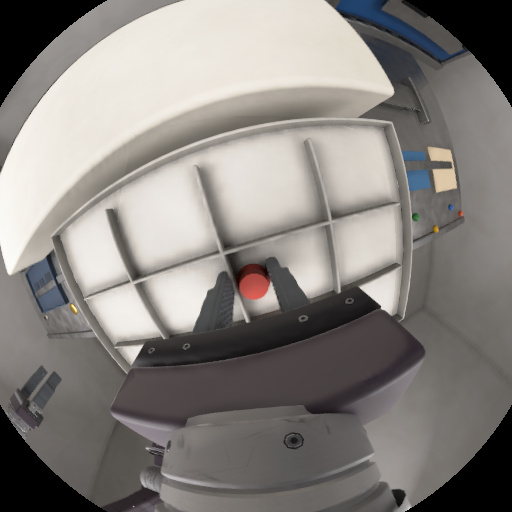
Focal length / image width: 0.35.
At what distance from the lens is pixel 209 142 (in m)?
0.133

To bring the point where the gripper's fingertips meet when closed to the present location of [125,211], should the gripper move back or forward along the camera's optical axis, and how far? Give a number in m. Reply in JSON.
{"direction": "back", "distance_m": 0.031}

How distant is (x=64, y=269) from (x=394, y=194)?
0.464 m

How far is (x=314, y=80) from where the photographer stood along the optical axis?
0.384 ft

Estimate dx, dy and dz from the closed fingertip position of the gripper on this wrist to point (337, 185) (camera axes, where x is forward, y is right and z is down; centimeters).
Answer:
(-1.8, 9.4, -9.5)

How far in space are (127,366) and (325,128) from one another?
1.457ft

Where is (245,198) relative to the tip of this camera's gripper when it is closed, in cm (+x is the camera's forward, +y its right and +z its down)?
(-2.1, -0.3, -7.4)

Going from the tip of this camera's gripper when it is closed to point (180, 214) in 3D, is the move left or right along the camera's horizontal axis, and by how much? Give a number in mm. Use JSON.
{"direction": "left", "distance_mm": 68}

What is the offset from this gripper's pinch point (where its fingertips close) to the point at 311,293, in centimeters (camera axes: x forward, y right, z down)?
(1.5, 7.2, 2.5)

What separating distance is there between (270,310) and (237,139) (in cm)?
18.7

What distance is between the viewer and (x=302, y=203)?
6.68 inches

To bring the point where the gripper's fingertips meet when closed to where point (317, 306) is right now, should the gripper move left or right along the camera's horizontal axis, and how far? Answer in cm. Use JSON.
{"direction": "right", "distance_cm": 3.2}

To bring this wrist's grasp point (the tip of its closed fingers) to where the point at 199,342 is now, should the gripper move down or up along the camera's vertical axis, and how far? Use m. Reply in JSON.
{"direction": "down", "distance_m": 0.017}

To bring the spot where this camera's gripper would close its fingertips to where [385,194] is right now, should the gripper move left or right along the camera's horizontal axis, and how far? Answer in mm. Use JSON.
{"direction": "right", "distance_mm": 169}

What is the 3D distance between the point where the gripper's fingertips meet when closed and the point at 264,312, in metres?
0.052

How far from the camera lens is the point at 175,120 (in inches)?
5.37

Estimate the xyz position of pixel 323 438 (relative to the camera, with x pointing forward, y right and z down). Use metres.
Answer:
(0.020, 0.014, 0.037)

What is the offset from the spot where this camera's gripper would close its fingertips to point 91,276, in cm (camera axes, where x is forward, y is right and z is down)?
(-1.7, -21.6, 0.8)

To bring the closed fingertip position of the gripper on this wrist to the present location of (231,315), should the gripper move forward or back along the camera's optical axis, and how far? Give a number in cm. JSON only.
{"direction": "back", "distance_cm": 4.9}

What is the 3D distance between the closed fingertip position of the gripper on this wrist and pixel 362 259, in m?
0.140
